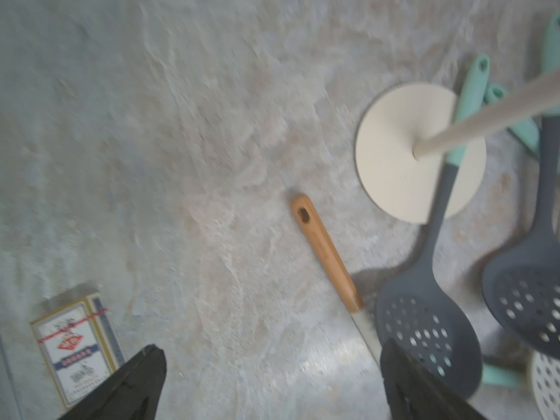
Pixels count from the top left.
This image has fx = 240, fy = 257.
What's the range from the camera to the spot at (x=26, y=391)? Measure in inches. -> 8.8 in
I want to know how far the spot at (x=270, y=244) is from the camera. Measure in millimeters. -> 245 mm
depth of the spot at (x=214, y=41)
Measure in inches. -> 10.1 in
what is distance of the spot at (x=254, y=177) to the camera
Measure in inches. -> 9.8 in
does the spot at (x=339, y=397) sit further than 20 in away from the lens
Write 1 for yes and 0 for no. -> 0
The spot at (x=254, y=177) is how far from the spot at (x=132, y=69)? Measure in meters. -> 0.168 m
